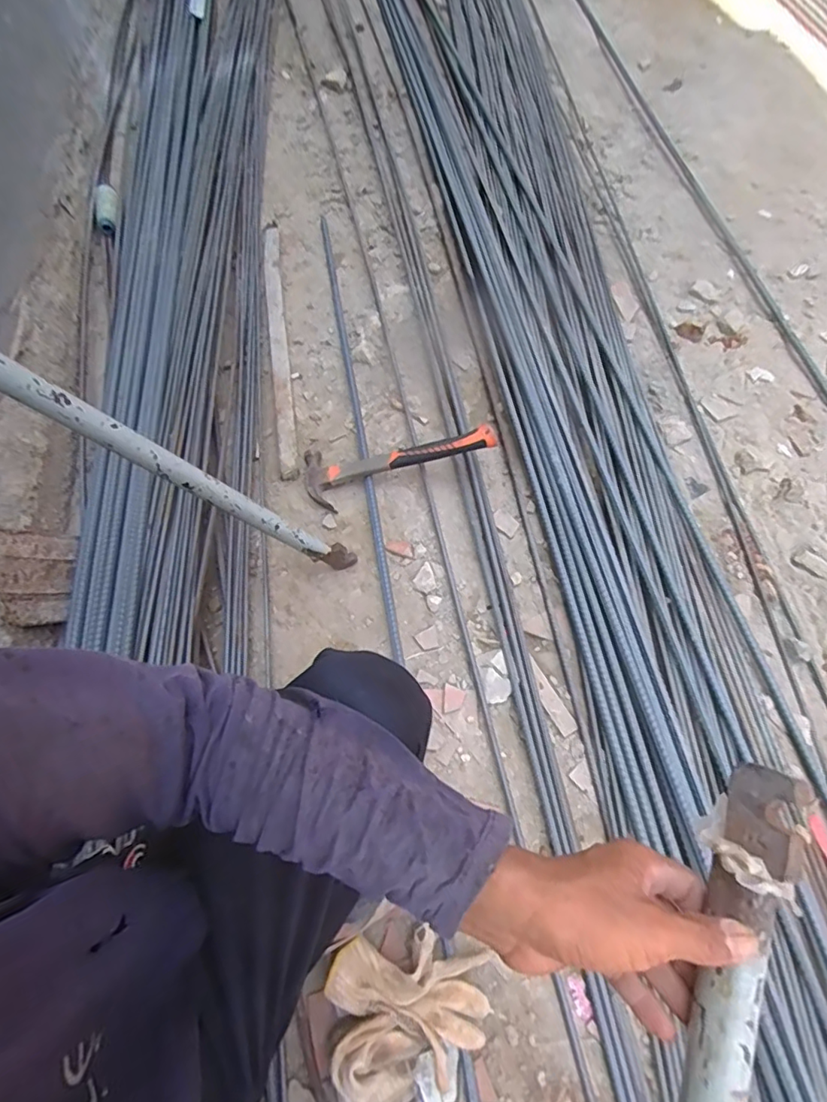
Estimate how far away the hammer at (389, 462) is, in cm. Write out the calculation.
Edge pixels: (305, 474), (498, 445)
Real size parallel to the image plane ~ 32.4 cm
Size in pixels = sqrt((498 - 305)**2 + (474 - 445)**2) = 195 px
Focal length ~ 540 px
Depth = focal length * real size / size in pixels = 540 * 32.4 / 195 = 89.7 cm
